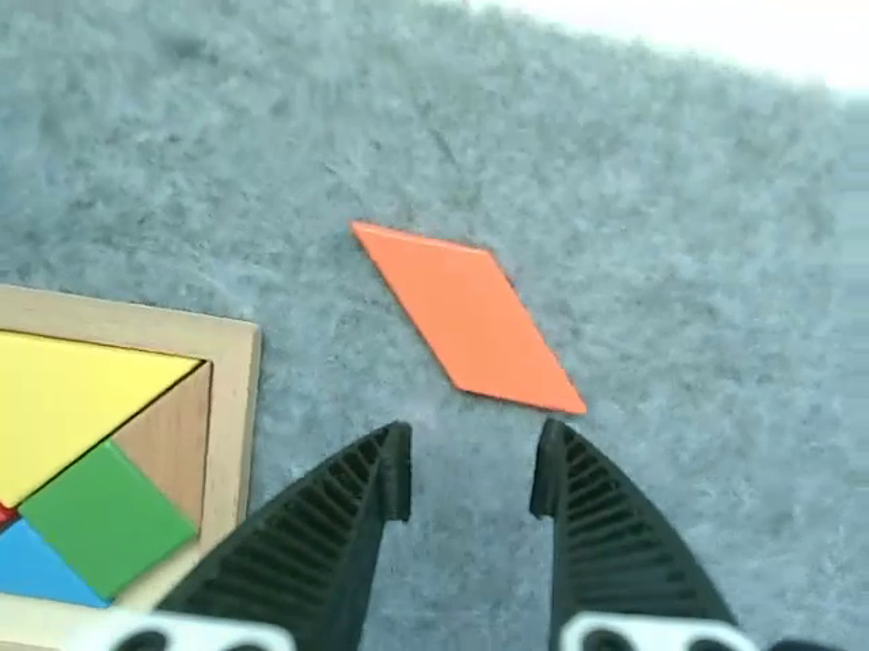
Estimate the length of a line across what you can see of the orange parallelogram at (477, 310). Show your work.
Physical size ≈ 2.5 cm
Endpoints: (428, 344), (512, 288)
Apparent size = √((512 - 428)² + (344 - 288)²) = 101 px
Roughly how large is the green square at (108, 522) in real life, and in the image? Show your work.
Physical size ≈ 3.5 cm
Endpoints: (62, 473), (151, 566)
Apparent size = √((151 - 62)² + (566 - 473)²) = 129 px
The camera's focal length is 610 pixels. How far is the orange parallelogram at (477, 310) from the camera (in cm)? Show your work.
Depth = focal length · physical size / apparent size = 610 · 2.5 / 101 = 15.1 cm
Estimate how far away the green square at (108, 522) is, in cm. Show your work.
Depth = focal length · physical size / apparent size = 610 · 3.5 / 129 = 16.6 cm
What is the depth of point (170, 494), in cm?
16.6
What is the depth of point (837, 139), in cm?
15.4
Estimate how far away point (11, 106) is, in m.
0.15
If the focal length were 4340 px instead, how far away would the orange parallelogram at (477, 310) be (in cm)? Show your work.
Depth = focal length · physical size / apparent size = 4340 · 2.5 / 101 = 107.4 cm
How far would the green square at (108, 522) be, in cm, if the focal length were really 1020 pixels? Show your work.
Depth = focal length · physical size / apparent size = 1020 · 3.5 / 129 = 27.7 cm
